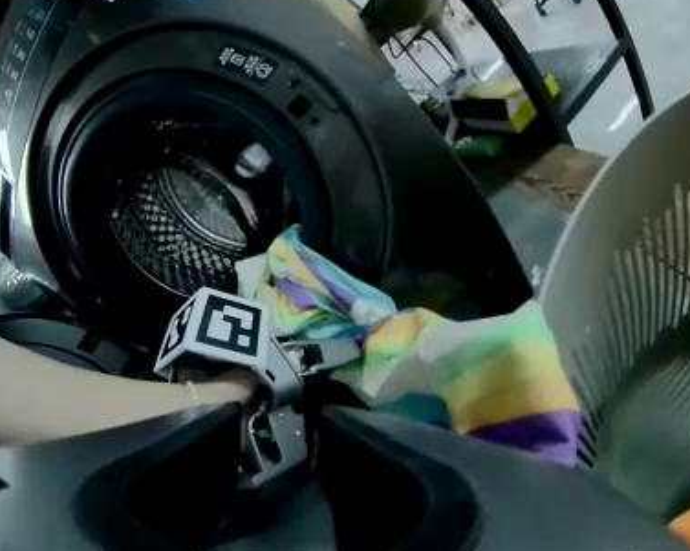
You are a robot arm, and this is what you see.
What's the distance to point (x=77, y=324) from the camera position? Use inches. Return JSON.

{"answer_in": 12.0}

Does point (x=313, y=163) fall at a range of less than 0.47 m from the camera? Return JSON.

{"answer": true}

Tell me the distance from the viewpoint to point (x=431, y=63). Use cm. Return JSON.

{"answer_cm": 89.7}

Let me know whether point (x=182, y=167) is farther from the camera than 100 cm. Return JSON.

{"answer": false}

